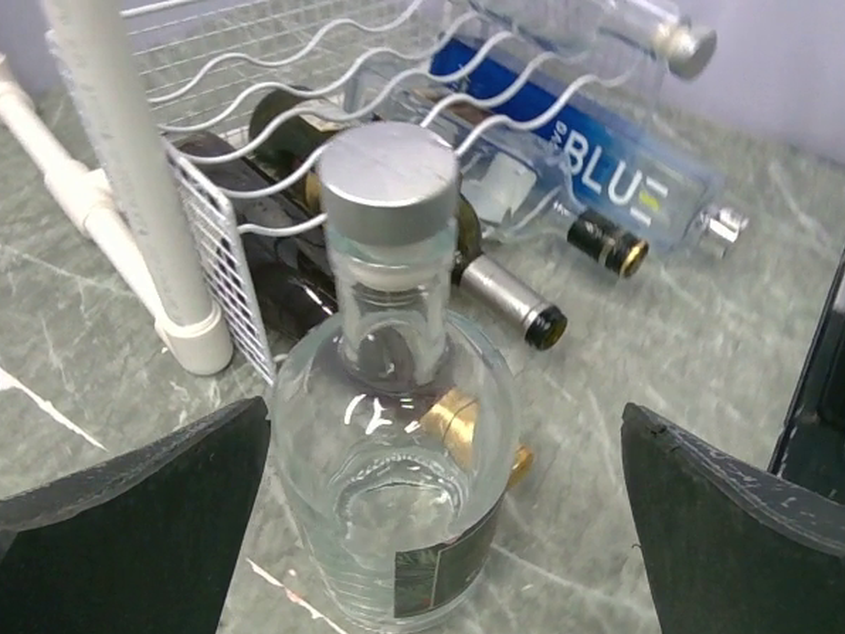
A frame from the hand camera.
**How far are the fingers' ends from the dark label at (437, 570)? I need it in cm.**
11.2 cm away.

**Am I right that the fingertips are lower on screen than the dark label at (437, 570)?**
No.

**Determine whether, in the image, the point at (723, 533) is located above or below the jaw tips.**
The point at (723, 533) appears below the jaw tips in the image.

